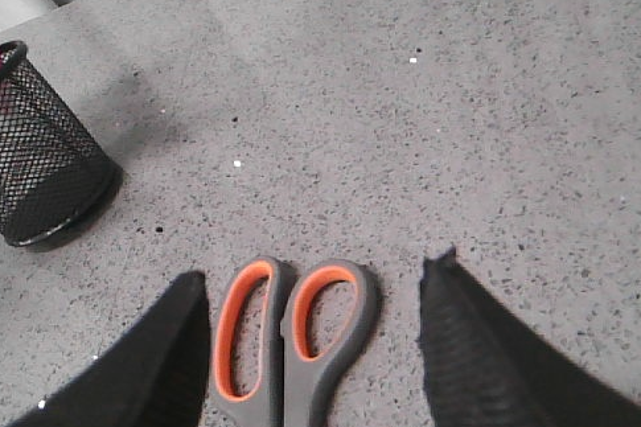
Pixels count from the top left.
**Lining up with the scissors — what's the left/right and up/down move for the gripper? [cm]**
left by 1.3, down by 12.2

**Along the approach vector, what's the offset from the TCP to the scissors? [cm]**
10.4

